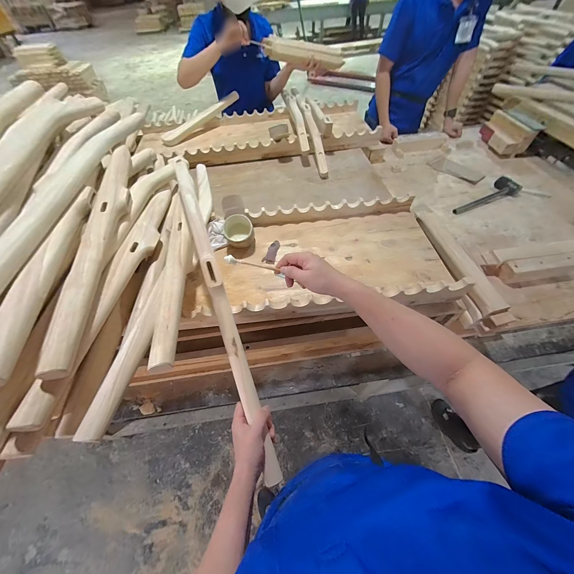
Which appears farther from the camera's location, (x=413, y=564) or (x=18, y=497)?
(x=18, y=497)

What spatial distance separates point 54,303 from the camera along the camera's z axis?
1.343 ft

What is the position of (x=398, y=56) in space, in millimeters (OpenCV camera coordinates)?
(518, -1073, 1123)

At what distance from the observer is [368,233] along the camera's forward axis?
0.708 metres

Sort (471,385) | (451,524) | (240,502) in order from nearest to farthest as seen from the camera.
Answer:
1. (451,524)
2. (471,385)
3. (240,502)

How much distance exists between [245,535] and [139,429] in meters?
1.104

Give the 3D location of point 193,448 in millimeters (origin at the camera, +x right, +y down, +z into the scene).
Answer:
(-469, 810, 1207)

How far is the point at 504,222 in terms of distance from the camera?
929 mm

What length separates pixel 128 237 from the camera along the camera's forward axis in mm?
543

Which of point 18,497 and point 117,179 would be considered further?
point 18,497

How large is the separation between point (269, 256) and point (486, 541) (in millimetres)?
603

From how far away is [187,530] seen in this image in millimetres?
1026

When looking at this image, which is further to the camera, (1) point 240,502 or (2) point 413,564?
(1) point 240,502

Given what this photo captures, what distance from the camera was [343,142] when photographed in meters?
1.003

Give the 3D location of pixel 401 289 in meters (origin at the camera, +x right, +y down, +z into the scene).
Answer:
(0.250, 0.006, 0.527)

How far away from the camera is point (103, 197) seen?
1.749 feet

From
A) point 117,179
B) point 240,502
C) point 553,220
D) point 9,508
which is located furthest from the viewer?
point 9,508

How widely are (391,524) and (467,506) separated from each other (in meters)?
0.067

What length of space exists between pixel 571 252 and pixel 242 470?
110.7cm

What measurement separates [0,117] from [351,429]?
1.604 meters

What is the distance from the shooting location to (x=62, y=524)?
1046 mm

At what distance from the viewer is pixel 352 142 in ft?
3.282

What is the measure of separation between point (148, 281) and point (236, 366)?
0.290 m
